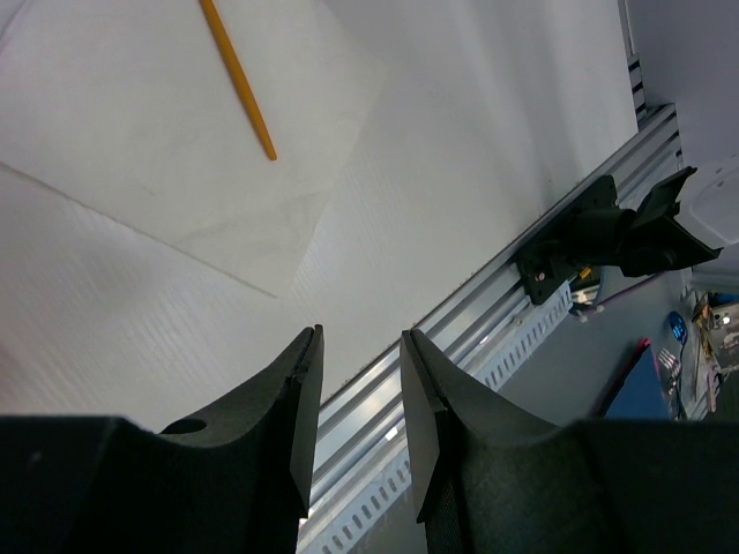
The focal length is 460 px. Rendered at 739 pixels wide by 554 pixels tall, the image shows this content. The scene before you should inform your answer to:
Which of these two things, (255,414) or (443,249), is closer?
(255,414)

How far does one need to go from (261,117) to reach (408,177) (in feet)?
0.45

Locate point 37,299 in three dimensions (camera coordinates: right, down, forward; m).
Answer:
(-0.182, 0.011, 0.245)

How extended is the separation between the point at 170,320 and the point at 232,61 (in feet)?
0.56

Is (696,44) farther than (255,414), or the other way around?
(696,44)

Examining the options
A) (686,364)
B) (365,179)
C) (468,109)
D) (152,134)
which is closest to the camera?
(152,134)

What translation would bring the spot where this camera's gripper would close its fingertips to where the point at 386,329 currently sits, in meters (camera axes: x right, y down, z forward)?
(0.017, 0.025, 0.242)

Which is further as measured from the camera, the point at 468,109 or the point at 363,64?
the point at 468,109

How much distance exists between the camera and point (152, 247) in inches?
10.86

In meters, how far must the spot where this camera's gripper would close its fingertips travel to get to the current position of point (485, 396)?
0.07

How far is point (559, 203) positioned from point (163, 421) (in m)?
0.46

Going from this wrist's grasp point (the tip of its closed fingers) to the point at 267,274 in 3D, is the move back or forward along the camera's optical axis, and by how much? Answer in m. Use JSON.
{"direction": "forward", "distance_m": 0.172}

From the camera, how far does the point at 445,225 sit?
1.373ft

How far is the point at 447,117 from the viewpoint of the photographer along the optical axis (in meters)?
0.41

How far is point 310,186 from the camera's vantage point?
1.094 ft

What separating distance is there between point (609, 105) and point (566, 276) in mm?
229

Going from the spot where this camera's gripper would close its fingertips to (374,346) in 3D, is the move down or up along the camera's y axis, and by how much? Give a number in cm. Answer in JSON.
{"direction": "down", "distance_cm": 3.9}

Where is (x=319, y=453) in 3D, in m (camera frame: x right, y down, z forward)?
(-0.042, 0.140, 0.365)

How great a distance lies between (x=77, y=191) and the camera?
249 mm

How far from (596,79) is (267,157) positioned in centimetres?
44.0

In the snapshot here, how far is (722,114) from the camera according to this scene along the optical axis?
62.8 centimetres

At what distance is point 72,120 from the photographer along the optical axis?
244 millimetres

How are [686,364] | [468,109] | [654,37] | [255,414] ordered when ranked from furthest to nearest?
[686,364] → [654,37] → [468,109] → [255,414]

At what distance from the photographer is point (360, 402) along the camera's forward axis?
15.09 inches

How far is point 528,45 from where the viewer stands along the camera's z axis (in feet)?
1.50

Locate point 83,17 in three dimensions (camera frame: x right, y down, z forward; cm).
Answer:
(-15.5, -14.1, 24.2)

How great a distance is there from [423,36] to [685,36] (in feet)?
1.51
